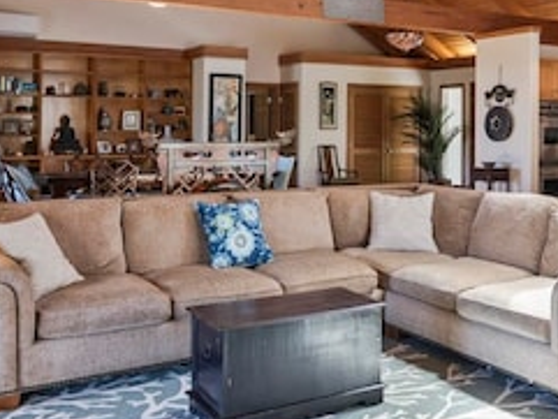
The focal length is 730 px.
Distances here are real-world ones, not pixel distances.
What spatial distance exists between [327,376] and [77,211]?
1894 mm

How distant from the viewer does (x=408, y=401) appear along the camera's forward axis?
369 centimetres

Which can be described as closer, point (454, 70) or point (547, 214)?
point (547, 214)

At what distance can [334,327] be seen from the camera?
352 cm

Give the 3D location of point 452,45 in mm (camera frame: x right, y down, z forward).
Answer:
(2684, -2535, 10819)

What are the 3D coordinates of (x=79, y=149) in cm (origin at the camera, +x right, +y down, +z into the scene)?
(-250, -80, 950)

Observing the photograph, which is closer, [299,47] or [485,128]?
[485,128]

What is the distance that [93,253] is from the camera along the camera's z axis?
4463 millimetres

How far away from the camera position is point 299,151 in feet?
35.4

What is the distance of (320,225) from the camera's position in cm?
510

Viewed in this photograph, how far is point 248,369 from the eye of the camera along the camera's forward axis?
3.36m

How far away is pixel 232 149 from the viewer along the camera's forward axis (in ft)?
23.5

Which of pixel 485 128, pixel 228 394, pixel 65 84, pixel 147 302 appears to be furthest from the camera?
pixel 65 84

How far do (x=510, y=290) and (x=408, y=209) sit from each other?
1.31 meters

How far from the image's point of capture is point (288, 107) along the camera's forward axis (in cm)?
1118

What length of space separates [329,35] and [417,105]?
180 centimetres

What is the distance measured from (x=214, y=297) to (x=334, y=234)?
1.36 meters

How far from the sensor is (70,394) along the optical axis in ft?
13.0

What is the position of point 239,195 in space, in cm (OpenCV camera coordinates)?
(-25, -11, 501)

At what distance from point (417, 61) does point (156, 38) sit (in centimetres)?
412

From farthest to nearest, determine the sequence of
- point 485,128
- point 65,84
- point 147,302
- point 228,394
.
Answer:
point 65,84 > point 485,128 > point 147,302 > point 228,394

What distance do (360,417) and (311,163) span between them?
751 centimetres
